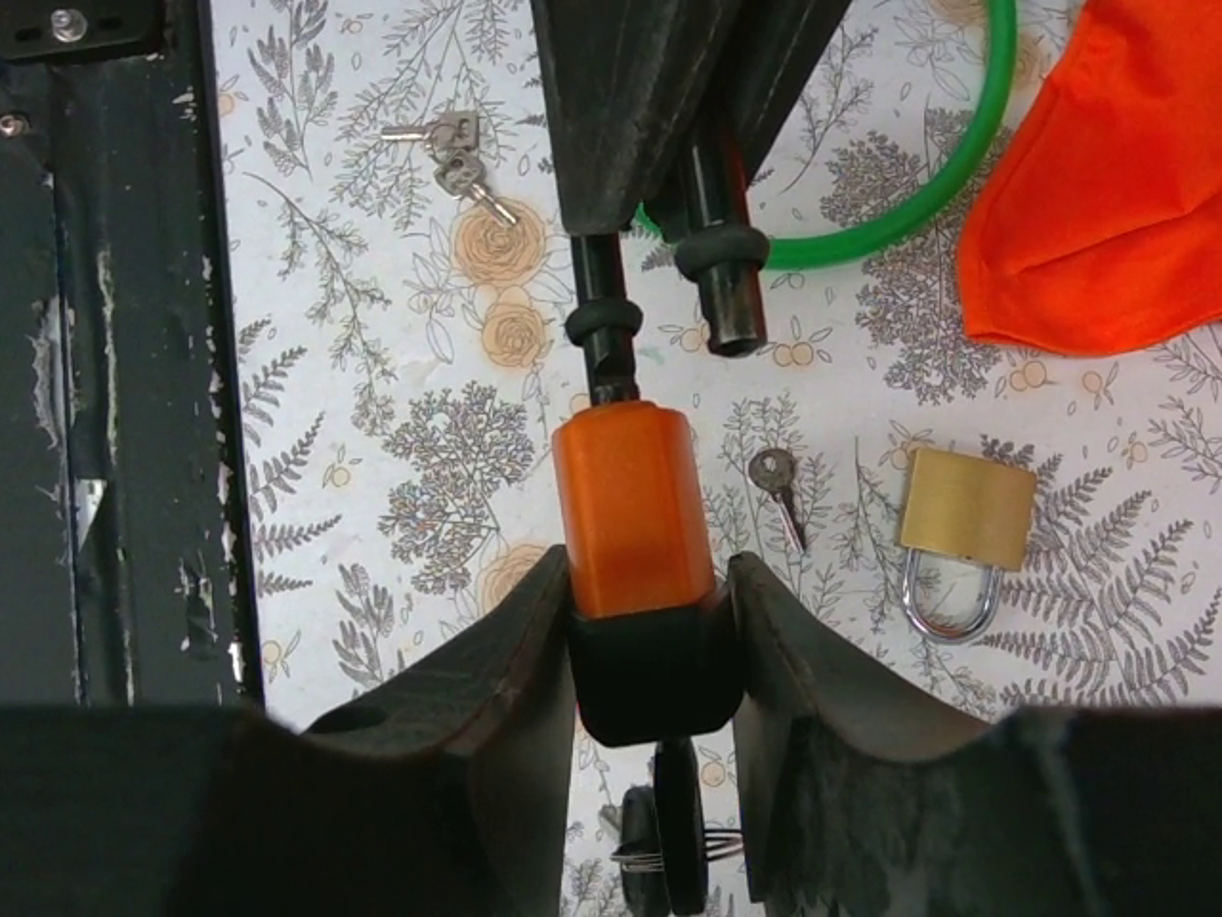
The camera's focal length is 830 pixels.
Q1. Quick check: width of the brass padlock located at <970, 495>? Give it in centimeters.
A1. 4.6 cm

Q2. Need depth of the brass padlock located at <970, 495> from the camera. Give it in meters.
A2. 0.312 m

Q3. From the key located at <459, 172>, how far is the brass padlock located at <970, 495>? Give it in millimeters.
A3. 247 mm

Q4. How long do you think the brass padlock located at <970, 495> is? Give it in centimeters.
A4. 7.2 cm

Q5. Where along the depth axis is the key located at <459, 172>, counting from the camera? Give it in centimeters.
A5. 35.0 cm

